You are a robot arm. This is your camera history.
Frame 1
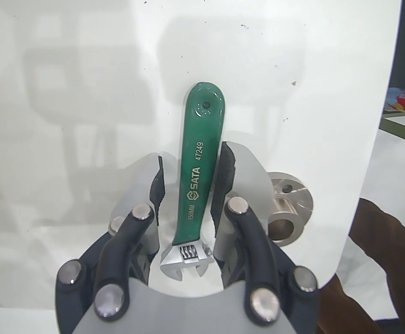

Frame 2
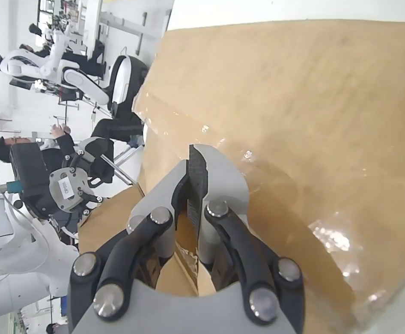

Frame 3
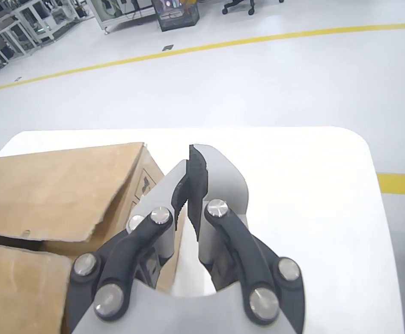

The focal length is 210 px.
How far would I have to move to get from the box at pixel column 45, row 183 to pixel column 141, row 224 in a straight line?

about 7.7 inches

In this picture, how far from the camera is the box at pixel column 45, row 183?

about 8.4 inches

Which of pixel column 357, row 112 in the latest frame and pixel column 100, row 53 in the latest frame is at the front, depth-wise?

pixel column 357, row 112 in the latest frame

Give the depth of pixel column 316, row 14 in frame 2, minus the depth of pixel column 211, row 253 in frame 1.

3.7 inches

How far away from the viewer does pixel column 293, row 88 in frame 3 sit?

about 53.2 inches

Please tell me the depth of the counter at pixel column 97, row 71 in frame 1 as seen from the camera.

about 4.0 inches

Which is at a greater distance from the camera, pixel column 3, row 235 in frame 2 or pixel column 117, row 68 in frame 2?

pixel column 117, row 68 in frame 2

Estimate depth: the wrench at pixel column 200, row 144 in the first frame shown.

about 4.5 inches

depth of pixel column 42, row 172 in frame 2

about 10.2 inches

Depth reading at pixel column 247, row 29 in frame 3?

about 77.0 inches

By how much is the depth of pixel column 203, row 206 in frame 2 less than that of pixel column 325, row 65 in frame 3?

51.6 inches

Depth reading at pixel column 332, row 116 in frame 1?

about 4.5 inches

